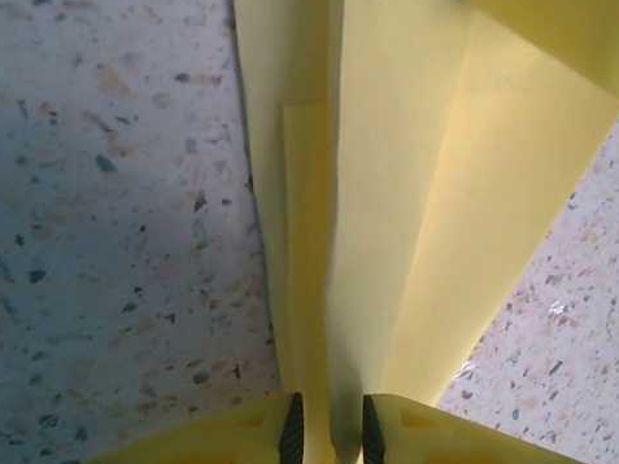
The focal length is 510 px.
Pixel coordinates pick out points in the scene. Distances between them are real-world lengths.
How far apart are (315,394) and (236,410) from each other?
2.2cm

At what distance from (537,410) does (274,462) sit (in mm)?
105

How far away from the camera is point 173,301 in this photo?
0.085 m

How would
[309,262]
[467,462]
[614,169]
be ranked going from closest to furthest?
[467,462]
[309,262]
[614,169]

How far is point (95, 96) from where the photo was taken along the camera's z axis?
0.239 feet

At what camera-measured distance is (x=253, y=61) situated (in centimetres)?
8.1

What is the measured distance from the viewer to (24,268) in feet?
0.243

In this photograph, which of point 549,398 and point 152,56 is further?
point 549,398

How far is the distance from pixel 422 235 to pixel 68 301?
0.067m

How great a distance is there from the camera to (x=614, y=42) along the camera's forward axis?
0.070 meters

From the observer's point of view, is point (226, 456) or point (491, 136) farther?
point (491, 136)

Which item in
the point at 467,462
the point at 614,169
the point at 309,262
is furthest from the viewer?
the point at 614,169

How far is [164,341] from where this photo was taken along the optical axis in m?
0.086

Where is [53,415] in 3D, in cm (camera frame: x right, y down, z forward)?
(-4.1, 2.9, 8.1)

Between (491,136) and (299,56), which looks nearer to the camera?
(299,56)

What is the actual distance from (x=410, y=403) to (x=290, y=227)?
0.036 meters

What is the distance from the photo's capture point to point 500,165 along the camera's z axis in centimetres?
11.0

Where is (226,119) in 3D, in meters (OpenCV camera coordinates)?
(-0.013, -0.018, 0.082)

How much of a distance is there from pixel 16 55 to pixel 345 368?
0.243 feet

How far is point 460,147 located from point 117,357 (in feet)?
0.250

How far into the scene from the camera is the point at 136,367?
0.279ft

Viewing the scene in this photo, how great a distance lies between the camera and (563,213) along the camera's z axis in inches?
4.96

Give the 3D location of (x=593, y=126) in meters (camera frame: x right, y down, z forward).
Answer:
(0.069, -0.026, 0.120)
